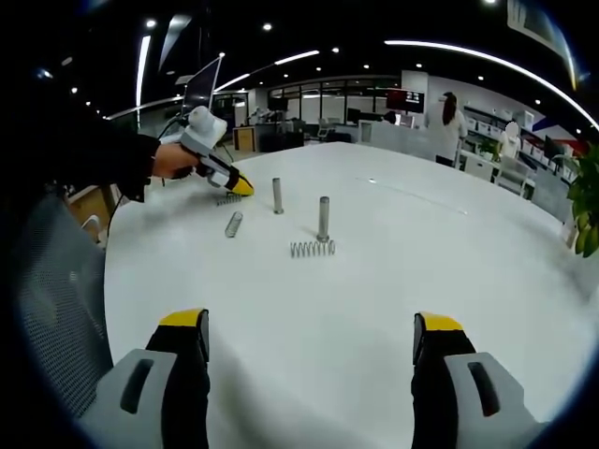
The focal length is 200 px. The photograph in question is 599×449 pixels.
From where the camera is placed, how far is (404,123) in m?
2.629

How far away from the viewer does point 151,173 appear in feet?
0.836

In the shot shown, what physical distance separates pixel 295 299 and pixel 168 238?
0.764 ft

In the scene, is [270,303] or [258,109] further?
[258,109]

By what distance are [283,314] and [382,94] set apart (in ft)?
21.446

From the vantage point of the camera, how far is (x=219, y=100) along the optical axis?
498.1 centimetres

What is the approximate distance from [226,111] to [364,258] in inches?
271.05

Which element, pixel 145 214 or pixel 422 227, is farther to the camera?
pixel 145 214

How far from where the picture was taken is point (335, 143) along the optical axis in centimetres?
106.7

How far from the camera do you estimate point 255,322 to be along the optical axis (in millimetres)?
155

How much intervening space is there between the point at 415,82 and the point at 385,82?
981 millimetres

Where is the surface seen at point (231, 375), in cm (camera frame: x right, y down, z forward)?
(-5.6, 10.9, 11.0)

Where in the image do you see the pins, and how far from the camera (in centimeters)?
(278,195), 31.0 centimeters

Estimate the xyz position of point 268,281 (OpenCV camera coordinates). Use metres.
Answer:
(-0.041, 0.054, 0.198)

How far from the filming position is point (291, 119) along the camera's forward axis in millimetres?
5722

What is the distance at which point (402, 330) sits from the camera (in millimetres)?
141

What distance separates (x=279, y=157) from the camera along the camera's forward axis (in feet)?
2.341

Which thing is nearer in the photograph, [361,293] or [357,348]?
[357,348]
